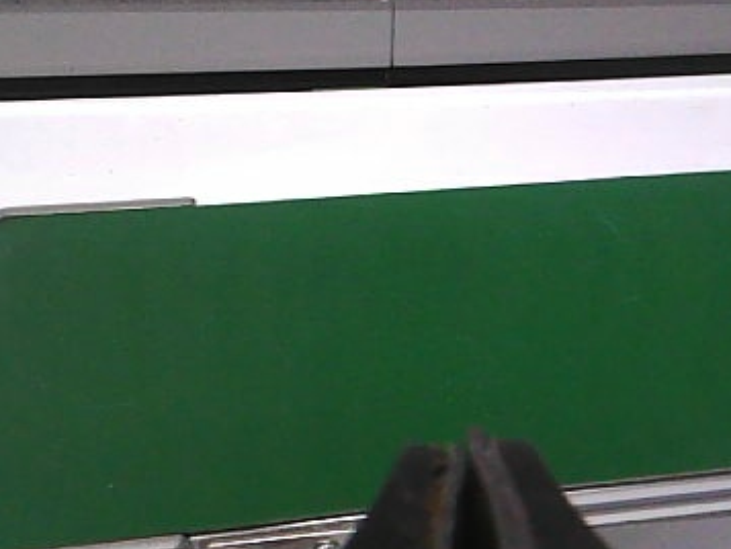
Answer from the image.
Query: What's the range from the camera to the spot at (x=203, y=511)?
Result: 307 millimetres.
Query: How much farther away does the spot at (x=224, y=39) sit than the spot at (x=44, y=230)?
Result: 175 millimetres.
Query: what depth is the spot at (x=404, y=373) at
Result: 345 millimetres.
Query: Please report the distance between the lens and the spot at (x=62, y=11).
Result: 550 millimetres.
